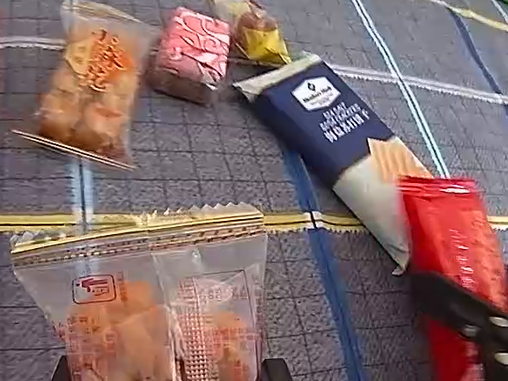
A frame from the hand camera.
If I tell someone standing where the camera is to look left of the navy cracker pack to find the pink packet at (192, 56), is that correct advice? -> yes
Which image direction, left or right, takes a centred tool toward the navy cracker pack? -> right
If the robot collected items in top-down order as shown in the photo, which of the pink packet at (192, 56) or the navy cracker pack would be collected later? -> the navy cracker pack
